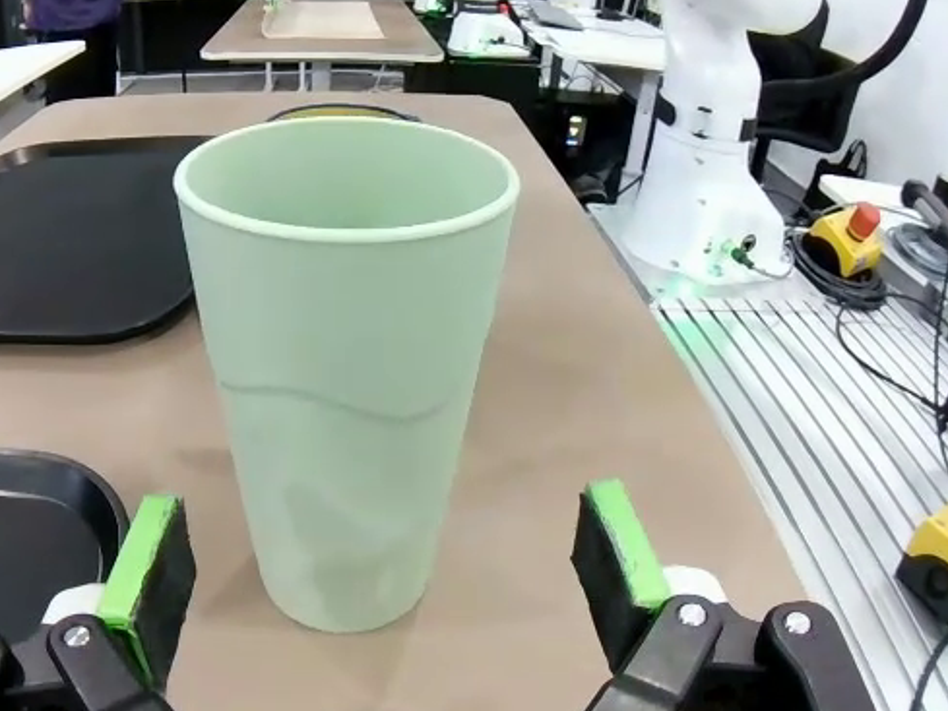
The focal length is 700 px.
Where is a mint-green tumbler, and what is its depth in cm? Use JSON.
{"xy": [347, 241], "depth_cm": 14.0}
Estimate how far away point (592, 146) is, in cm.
261.9
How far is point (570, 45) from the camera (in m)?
1.80
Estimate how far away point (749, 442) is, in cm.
53.3
